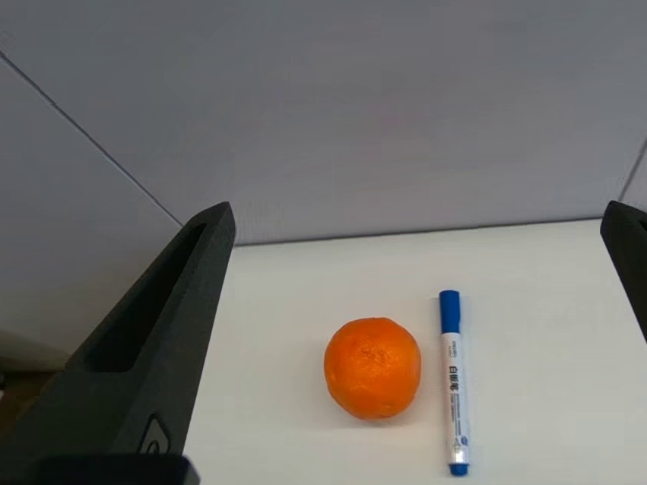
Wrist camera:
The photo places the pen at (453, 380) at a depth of 15.1 inches.
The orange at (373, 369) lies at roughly 13.8 inches from the camera.
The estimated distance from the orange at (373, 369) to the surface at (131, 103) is 9.6 inches.
